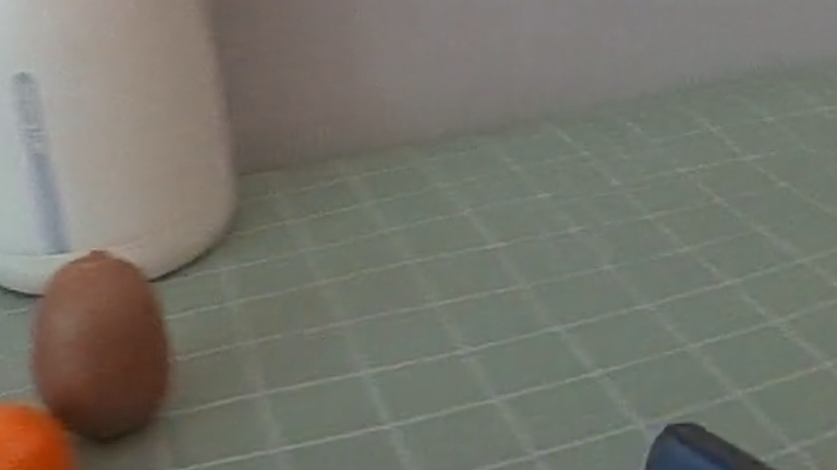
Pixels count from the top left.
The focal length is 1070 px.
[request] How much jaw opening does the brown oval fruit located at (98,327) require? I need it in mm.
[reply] approximately 44 mm
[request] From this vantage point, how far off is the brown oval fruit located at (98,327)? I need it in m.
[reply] approximately 0.330 m
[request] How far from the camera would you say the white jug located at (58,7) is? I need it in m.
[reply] approximately 0.408 m
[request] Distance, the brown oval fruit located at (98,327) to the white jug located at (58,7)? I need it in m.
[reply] approximately 0.141 m
